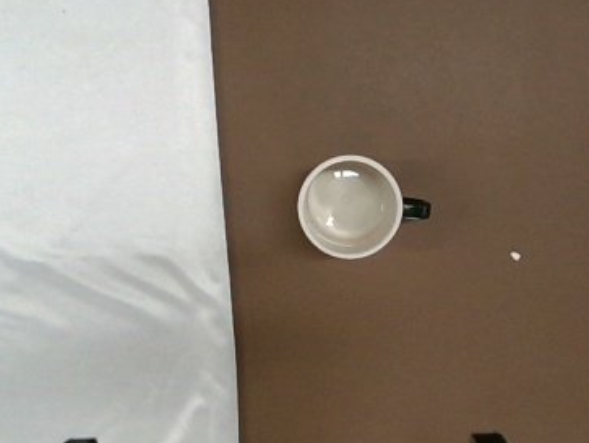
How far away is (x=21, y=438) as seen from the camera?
70.3 centimetres

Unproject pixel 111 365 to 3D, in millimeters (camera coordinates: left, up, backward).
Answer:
(197, -156, -687)

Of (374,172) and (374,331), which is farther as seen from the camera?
(374,331)

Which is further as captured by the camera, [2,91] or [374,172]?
[2,91]

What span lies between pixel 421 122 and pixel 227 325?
29.4 centimetres

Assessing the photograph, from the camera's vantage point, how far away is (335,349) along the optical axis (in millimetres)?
674

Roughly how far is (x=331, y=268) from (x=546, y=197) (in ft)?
0.774

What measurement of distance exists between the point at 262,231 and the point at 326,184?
86 mm

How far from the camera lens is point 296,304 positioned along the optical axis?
671 millimetres

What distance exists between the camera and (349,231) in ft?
2.129

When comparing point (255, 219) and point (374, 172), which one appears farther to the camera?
point (255, 219)

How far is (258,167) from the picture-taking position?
65.7 cm

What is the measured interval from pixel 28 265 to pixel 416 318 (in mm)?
416

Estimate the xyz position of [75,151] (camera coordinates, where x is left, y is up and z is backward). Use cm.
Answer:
(22.7, 7.3, -66.3)

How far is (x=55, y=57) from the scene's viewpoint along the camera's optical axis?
653mm

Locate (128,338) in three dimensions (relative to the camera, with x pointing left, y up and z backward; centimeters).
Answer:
(17.6, -12.5, -68.2)

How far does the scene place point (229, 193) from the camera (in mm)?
661

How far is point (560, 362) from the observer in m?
0.660

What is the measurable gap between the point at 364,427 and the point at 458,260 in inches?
8.23

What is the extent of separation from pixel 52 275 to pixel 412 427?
42.0cm

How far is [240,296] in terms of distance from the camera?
673 millimetres
